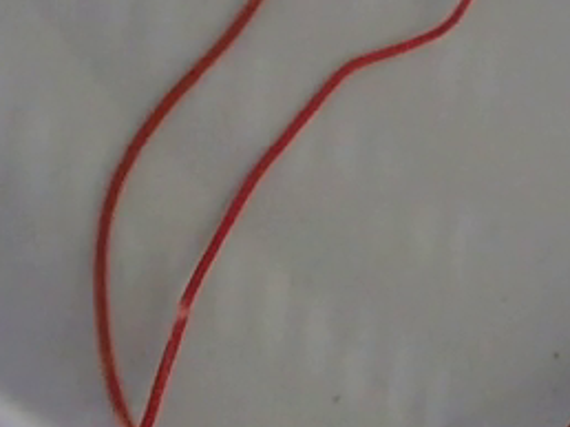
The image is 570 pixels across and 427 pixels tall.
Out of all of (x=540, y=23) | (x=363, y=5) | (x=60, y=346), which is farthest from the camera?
(x=540, y=23)

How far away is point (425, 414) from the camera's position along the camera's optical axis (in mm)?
260

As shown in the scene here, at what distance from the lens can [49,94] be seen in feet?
0.73

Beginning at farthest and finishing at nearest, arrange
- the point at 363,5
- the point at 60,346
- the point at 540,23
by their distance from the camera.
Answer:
the point at 540,23 → the point at 363,5 → the point at 60,346

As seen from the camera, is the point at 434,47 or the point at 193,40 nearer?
the point at 193,40

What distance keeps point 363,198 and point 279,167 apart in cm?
2.7

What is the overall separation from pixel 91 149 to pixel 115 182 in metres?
0.01

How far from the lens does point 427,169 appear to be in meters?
0.26

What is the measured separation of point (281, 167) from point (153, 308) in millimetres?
52

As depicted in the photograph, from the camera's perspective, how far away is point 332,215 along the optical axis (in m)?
0.25

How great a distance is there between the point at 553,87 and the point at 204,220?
0.400 feet

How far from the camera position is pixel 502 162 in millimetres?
269

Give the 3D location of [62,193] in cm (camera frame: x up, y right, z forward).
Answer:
(0.5, -5.7, 22.3)

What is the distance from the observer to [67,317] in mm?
224

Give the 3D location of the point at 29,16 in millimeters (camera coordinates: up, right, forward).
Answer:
(51, -66, 219)

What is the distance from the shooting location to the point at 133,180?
23.0 cm

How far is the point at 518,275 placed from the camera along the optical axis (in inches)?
10.64

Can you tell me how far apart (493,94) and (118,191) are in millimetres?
120

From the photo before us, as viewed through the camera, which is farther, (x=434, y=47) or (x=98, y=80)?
(x=434, y=47)

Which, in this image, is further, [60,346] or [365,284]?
[365,284]

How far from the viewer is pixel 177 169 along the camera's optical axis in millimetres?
234

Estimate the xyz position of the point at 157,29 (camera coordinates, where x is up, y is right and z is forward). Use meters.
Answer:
(0.050, -0.034, 0.231)

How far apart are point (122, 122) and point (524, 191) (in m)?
0.13
